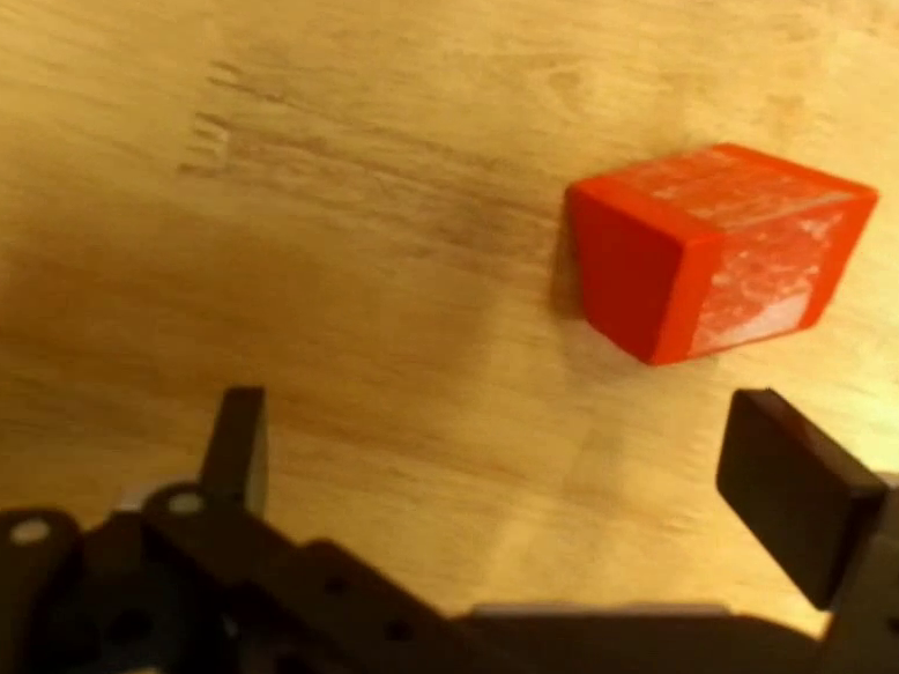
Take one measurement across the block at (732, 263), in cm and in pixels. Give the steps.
Physical size ≈ 4.3 cm
Opposite edges: (705, 146), (751, 342)
Size in pixels = sqrt((751 - 705)^2 + (342 - 146)^2) = 201 px
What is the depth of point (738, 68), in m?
0.184
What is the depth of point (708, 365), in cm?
19.6
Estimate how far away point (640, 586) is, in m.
0.202
